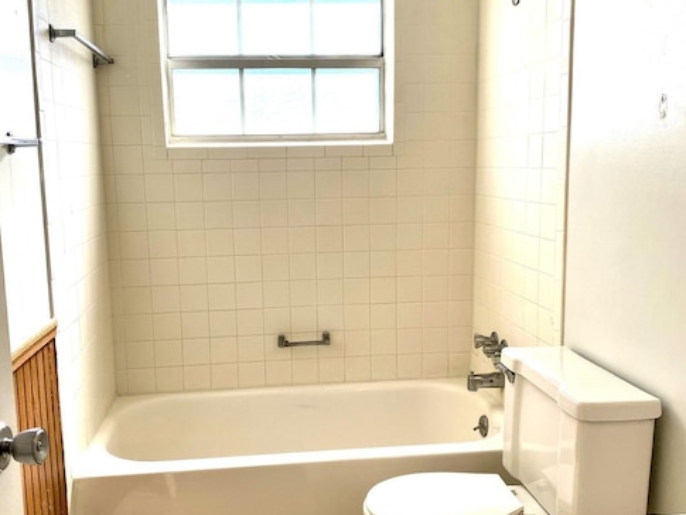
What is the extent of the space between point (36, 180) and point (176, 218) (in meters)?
0.97

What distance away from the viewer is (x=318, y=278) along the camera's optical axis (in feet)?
9.54

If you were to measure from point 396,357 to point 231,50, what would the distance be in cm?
156

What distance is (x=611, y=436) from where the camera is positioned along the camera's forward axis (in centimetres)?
159

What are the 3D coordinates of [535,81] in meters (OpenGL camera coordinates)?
(0.66, 0.60, -2.27)

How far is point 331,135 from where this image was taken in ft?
9.70

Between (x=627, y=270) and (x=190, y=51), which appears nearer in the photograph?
(x=627, y=270)

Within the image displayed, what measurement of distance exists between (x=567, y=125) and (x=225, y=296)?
1562 mm

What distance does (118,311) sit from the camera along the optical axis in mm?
2790

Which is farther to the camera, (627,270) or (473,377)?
(473,377)

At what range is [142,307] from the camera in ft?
9.19

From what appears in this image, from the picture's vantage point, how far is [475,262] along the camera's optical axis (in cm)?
296

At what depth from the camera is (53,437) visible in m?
1.92

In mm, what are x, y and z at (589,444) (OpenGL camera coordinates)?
(585, -446, -1587)

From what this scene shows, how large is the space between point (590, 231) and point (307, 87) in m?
1.51

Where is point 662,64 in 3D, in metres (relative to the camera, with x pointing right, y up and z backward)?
(0.74, 0.45, -1.56)

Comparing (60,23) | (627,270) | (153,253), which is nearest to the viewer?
(627,270)

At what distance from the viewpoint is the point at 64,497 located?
2.04 metres

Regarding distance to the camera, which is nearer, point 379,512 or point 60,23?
point 379,512

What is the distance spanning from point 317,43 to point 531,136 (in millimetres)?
1112

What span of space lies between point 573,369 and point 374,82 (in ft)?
5.46

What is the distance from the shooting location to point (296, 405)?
114 inches

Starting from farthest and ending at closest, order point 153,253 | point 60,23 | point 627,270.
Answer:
point 153,253 > point 60,23 > point 627,270
